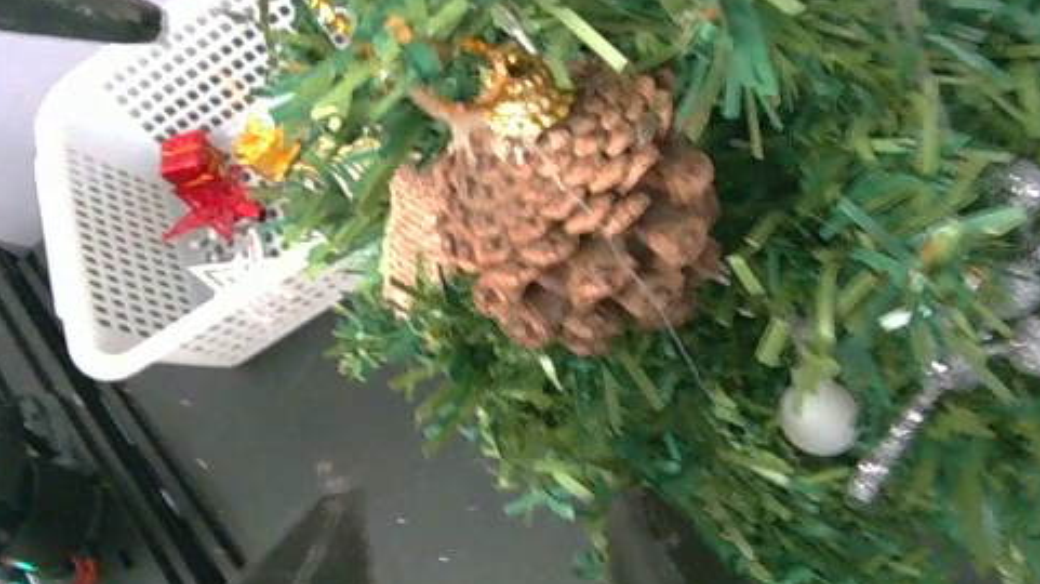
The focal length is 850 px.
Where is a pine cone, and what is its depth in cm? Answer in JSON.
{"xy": [582, 228], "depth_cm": 11.0}
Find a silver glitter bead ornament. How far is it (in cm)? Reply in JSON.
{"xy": [1038, 351], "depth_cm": 12.9}
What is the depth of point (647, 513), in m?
0.089
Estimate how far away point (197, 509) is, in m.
0.527
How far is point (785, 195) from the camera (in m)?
0.128
